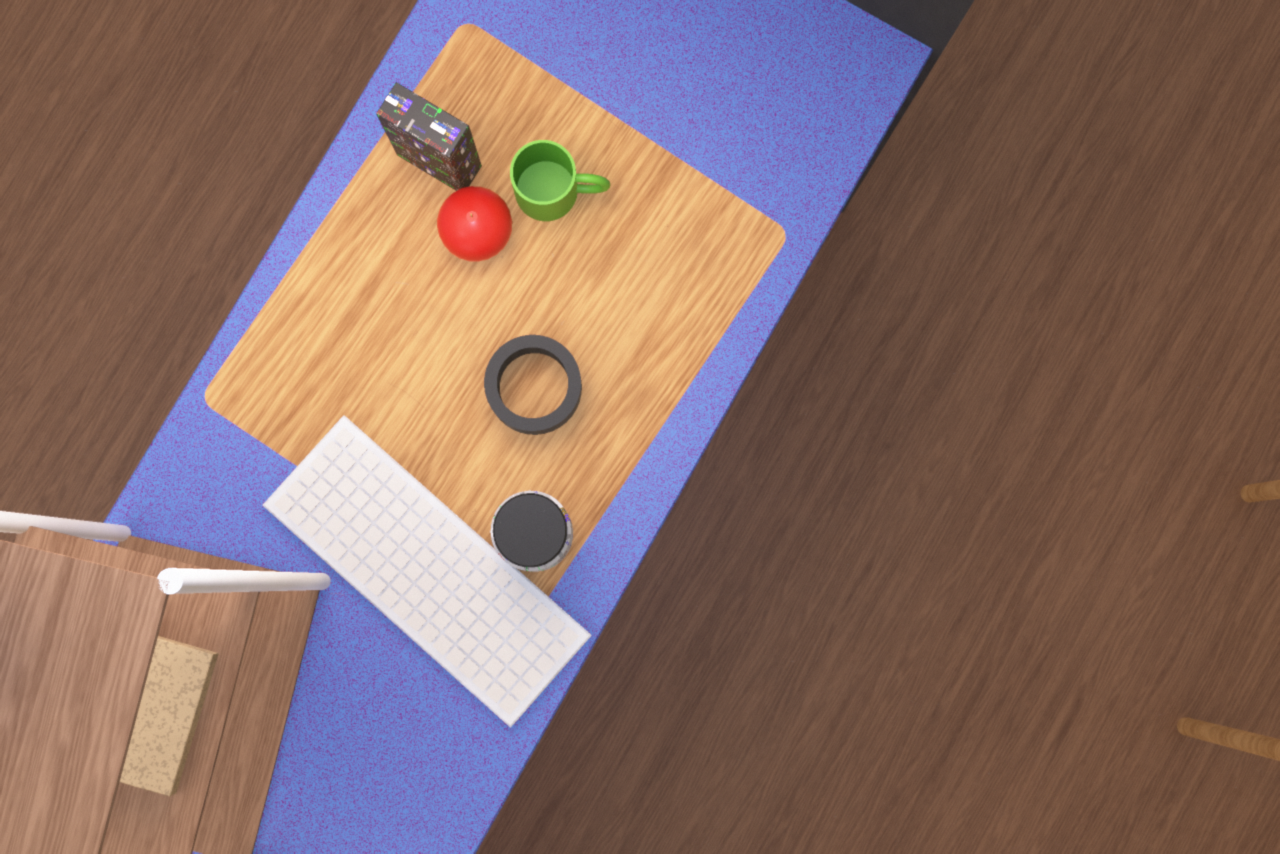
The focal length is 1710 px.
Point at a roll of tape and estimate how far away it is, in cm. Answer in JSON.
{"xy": [517, 351], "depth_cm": 182.3}
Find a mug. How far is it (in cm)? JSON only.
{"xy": [549, 180], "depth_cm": 188.0}
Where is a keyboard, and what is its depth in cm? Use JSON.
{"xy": [427, 570], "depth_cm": 182.9}
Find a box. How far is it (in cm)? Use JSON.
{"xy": [429, 138], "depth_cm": 171.3}
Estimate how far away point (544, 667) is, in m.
1.819
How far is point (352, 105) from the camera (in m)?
2.728
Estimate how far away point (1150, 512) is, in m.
2.688
